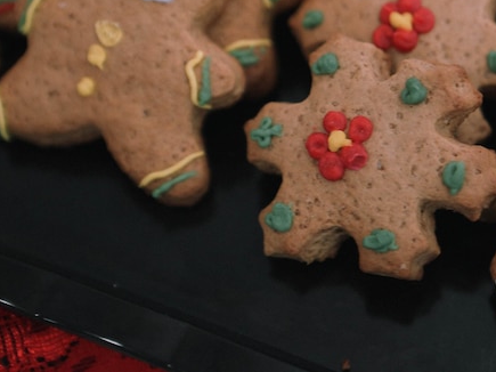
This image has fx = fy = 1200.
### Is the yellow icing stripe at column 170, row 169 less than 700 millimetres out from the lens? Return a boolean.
true

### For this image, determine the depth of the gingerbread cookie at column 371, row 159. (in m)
0.335 metres

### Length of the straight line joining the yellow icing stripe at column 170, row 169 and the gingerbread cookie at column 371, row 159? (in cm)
6.0 centimetres

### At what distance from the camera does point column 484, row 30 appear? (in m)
0.355 metres

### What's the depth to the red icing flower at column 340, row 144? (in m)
0.335 metres

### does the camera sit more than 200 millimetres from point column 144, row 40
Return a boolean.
true

